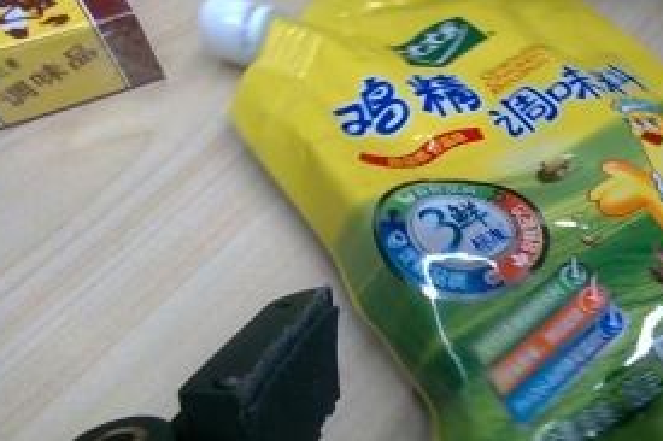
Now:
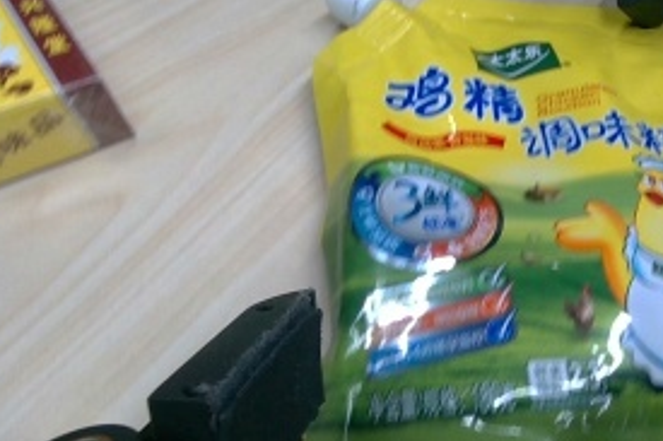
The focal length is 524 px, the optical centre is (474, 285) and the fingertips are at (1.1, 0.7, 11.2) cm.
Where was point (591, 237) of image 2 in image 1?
[628, 196]
